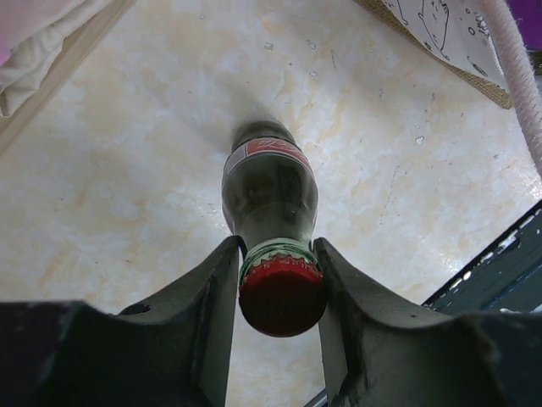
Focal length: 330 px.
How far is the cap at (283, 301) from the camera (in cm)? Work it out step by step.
Physical size ≈ 2.9 cm
Edges: (274, 257), (290, 336)
Size in pixels = √((290 - 274)² + (336 - 257)²) = 81 px
Depth = focal length · physical size / size in pixels = 330 · 2.9 / 81 = 11.8 cm
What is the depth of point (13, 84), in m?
0.231
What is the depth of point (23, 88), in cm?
23.6
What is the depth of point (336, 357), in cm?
9.1
